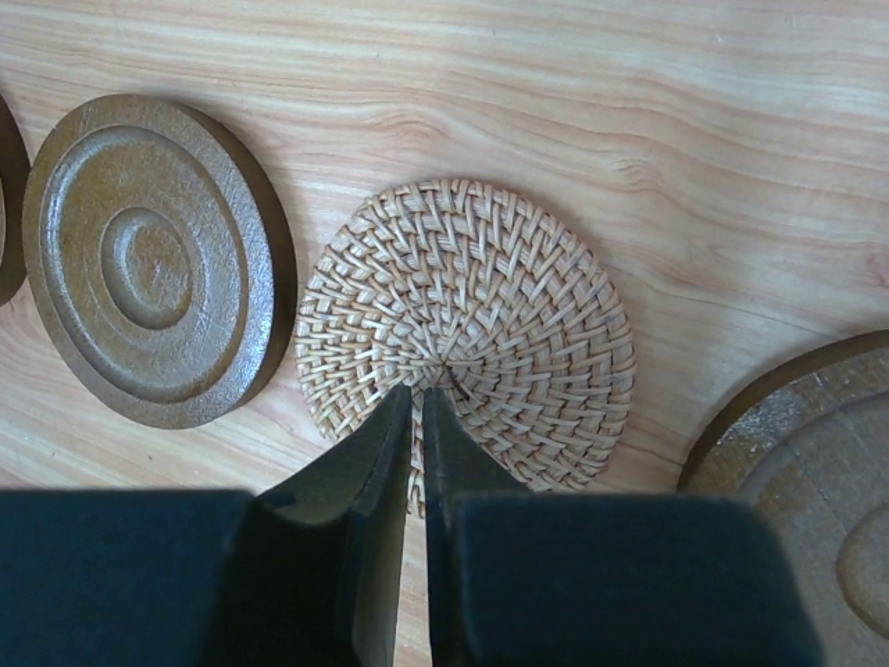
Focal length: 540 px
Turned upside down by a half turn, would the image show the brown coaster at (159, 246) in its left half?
no
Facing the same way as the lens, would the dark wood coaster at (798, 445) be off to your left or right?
right
